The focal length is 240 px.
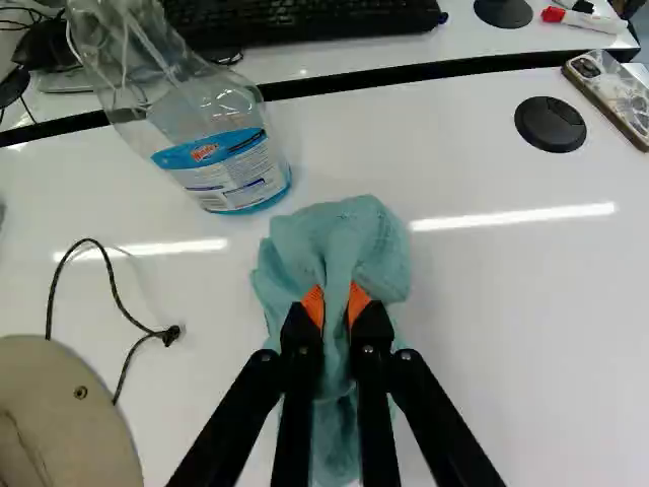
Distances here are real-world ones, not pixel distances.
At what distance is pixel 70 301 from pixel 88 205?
124mm

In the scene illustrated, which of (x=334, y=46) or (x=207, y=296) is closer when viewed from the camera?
(x=207, y=296)

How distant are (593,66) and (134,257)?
653 millimetres

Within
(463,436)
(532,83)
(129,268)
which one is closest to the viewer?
(463,436)

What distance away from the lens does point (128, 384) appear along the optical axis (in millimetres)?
247

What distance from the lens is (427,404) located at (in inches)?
3.91

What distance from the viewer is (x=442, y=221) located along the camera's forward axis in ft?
0.91

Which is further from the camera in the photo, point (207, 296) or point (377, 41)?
point (377, 41)

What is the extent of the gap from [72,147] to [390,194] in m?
0.46

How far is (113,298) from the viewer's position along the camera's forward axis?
273 millimetres

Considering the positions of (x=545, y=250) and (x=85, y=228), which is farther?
(x=85, y=228)

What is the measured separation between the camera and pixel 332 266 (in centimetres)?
14.1

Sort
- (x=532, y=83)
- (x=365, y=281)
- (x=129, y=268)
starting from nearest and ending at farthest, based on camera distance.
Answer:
(x=365, y=281)
(x=129, y=268)
(x=532, y=83)

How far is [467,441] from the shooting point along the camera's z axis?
8.6 centimetres

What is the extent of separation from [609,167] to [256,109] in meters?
0.41

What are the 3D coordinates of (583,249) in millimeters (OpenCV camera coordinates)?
(274, -4, 260)

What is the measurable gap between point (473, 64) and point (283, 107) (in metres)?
0.28

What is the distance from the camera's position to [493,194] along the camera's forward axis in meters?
0.28

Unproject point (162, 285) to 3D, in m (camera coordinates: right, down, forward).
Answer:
(-0.194, 0.037, 0.274)

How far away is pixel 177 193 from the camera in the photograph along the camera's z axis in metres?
0.31

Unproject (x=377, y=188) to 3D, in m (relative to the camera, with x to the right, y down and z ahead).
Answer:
(0.054, -0.079, 0.295)

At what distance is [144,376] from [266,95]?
1.269 feet

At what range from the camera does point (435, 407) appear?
3.85 inches
